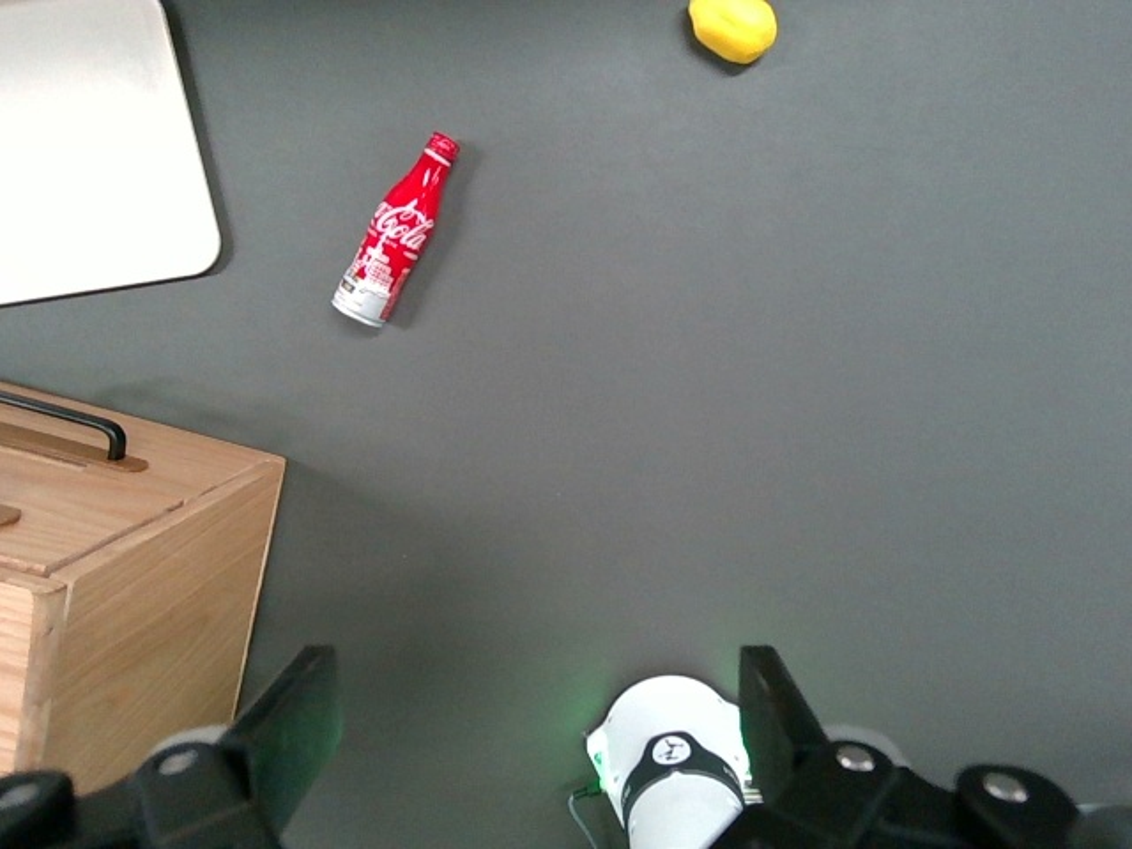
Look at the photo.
Q: Which side of the yellow lemon @ (736, 30), right or left, should a spoon go if it must sit between the yellow lemon @ (736, 30) and the bottle @ (367, 292) in the picture?
A) left
B) right
A: A)
Q: To widen the gap between the bottle @ (367, 292) and the yellow lemon @ (736, 30), which way in the picture should the bottle @ (367, 292) be slid, left or right?
A) right
B) left
A: B)
Q: Scrolling through this picture from its lower end, which of the yellow lemon @ (736, 30) or the bottle @ (367, 292) do you come across first?
A) the yellow lemon
B) the bottle
A: B)
